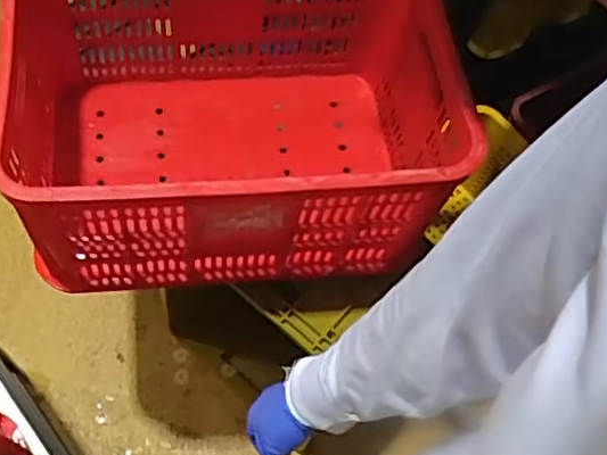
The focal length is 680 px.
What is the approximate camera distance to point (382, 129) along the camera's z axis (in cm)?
102.9

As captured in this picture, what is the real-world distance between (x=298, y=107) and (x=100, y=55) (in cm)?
30.9

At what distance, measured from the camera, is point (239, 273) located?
903 mm

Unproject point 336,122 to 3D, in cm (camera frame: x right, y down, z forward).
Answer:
(4.9, -15.9, 103.4)

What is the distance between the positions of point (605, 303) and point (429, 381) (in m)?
0.256

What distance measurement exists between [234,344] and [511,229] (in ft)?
3.698

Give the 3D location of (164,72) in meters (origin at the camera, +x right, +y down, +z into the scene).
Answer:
(-0.217, -0.243, 1.044)

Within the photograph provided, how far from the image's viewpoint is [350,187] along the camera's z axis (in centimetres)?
70.3

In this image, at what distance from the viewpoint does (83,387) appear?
4.367 ft

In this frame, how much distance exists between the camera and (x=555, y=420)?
0.744 ft

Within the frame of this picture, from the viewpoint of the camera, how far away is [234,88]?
3.383ft

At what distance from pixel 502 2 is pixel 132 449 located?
1186 millimetres

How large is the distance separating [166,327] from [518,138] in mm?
824

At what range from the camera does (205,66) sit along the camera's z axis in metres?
1.057

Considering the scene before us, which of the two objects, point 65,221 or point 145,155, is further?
point 145,155

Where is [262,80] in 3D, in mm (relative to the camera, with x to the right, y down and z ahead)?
(-65, -231, 1058)

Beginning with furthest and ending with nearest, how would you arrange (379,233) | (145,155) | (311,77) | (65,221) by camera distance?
(311,77) → (145,155) → (379,233) → (65,221)

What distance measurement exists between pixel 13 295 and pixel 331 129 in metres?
0.788

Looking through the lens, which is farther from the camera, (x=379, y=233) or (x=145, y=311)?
(x=145, y=311)

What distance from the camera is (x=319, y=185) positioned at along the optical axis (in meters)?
0.698

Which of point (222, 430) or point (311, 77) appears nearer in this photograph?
point (311, 77)

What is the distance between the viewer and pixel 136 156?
37.32 inches

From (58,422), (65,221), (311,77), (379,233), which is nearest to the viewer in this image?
(65,221)
